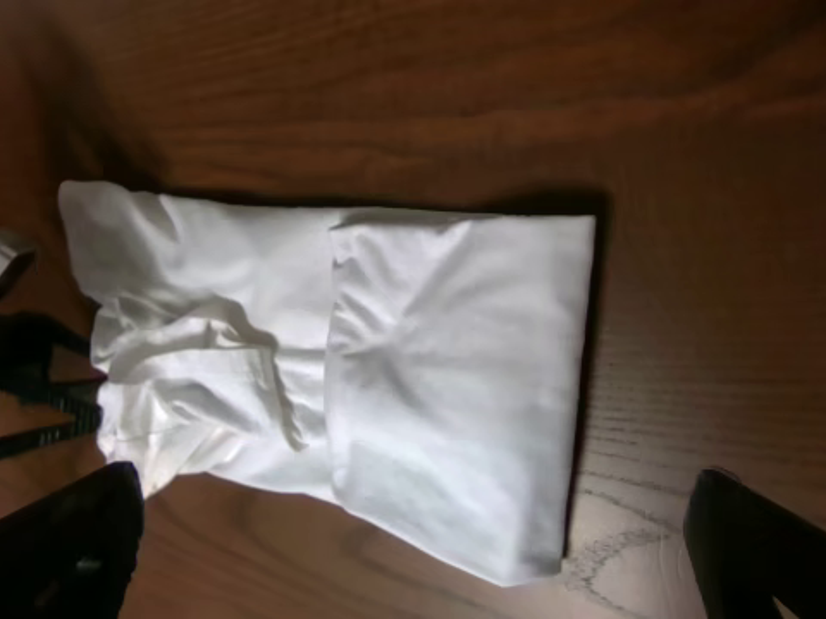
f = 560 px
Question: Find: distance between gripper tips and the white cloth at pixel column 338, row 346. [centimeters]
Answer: approx. 22.8 centimeters

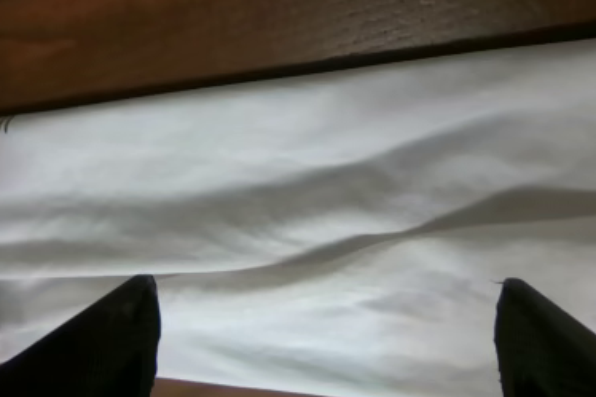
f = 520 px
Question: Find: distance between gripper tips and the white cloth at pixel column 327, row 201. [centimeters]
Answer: approx. 10.5 centimeters

